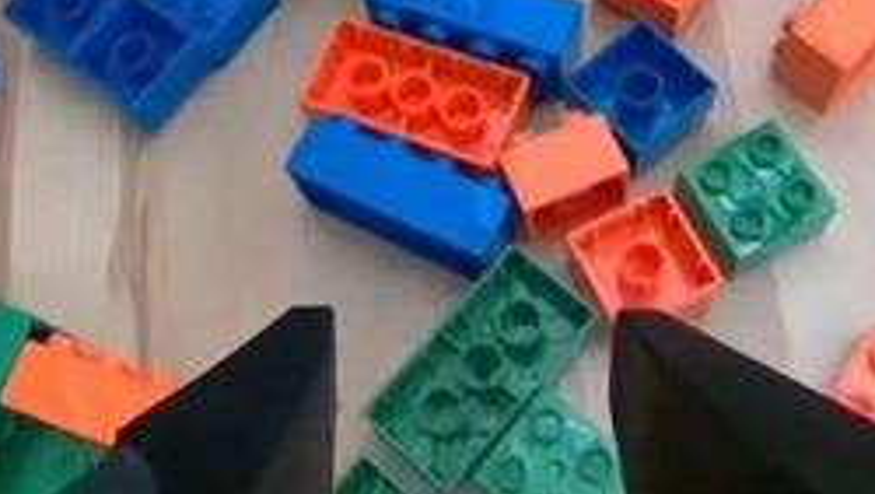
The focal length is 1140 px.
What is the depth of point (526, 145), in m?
0.319
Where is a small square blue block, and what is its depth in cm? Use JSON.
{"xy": [635, 78], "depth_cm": 33.2}
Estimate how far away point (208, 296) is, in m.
0.351
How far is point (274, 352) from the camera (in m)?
0.092
